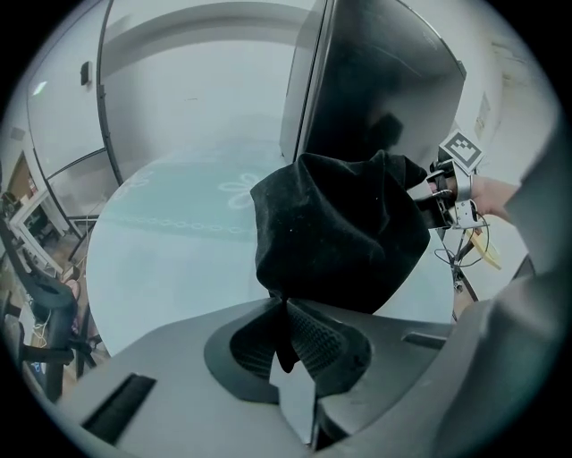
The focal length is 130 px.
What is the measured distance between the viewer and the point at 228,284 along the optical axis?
0.432 feet

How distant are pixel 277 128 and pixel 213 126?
0.372 meters

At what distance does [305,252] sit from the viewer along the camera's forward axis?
101 millimetres

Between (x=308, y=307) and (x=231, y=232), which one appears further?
(x=231, y=232)

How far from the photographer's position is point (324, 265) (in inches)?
3.93

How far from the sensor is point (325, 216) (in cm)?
10.0

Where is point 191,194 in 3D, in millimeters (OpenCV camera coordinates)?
(-182, -68, 228)

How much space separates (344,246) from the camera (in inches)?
3.89

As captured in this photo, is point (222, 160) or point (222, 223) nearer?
point (222, 223)

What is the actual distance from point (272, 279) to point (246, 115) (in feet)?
2.825

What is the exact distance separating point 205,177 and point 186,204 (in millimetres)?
111

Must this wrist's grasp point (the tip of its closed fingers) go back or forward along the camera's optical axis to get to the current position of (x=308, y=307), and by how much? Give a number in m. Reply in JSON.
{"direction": "back", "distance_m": 0.021}

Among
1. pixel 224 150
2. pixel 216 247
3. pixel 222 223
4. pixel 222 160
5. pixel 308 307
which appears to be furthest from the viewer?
pixel 224 150

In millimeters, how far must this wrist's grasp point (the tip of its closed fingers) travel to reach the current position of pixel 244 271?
65

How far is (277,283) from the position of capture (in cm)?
10.3

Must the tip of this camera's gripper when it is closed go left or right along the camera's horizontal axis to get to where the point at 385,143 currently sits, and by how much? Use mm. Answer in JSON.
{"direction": "right", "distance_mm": 191}

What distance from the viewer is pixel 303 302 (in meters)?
0.096

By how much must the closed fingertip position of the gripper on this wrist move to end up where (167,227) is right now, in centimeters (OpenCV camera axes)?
(-18.3, -5.6, 5.4)

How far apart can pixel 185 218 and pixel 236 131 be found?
2.385 feet

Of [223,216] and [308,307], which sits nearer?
[308,307]

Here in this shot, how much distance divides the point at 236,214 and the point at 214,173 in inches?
7.11

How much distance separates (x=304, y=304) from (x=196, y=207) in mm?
220

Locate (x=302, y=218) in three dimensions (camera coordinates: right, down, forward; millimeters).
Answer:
(13, -8, 102)

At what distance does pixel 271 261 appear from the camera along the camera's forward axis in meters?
0.103

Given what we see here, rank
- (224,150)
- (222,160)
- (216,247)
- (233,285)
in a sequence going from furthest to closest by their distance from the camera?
(224,150)
(222,160)
(216,247)
(233,285)

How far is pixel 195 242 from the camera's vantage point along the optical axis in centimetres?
15.8

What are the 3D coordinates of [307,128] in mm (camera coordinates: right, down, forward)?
(38, -176, 200)
